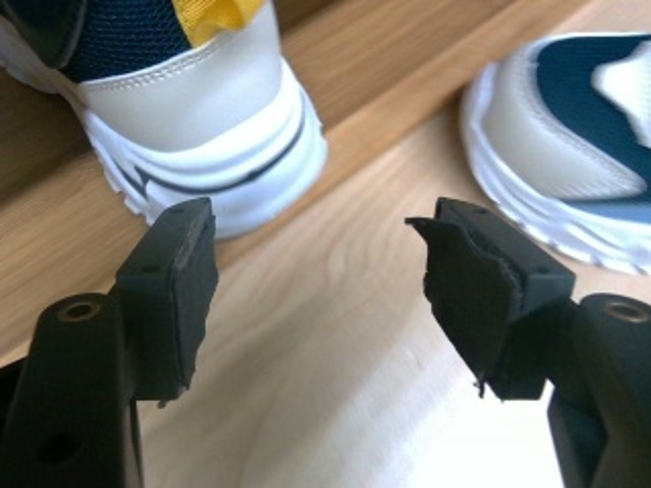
[request] Can you estimate how far the surface at 391,389 is from the matching sneaker @ 605,153? A rough figure will do.
[reply] The distance from the matching sneaker @ 605,153 to the surface at 391,389 is 108 mm.
[request] What distance separates the matching sneaker @ 605,153 from the camera? A rough figure will do.
[reply] Relative to the camera, the matching sneaker @ 605,153 sits at a depth of 152 mm.
[request] Distance of the surface at 391,389 from the lens? A rough figure will do.
[reply] Seen from the camera, the surface at 391,389 lies at a depth of 162 mm.
[request] The surface at 352,114 vs the surface at 611,125, which is nearer the lens?
[reply] In this photo, of the surface at 352,114 and the surface at 611,125, the one closer to the camera is the surface at 611,125.
[request] Given the surface at 564,393 and the surface at 464,214, return the one closer to the camera.
[reply] Between the surface at 564,393 and the surface at 464,214, the one closer to the camera is the surface at 564,393.
[request] Would you say the surface at 625,74 sits under 100 mm away from the camera? (Y/N)
[reply] N
[request] In this picture, how far from the camera is the surface at 210,53? A rough figure will do.
[reply] In this image, the depth of the surface at 210,53 is roughly 116 mm.
[request] Please estimate how far the surface at 625,74 lies from the surface at 352,114. A rough figure will do.
[reply] Between the surface at 625,74 and the surface at 352,114, the distance is 100 mm.
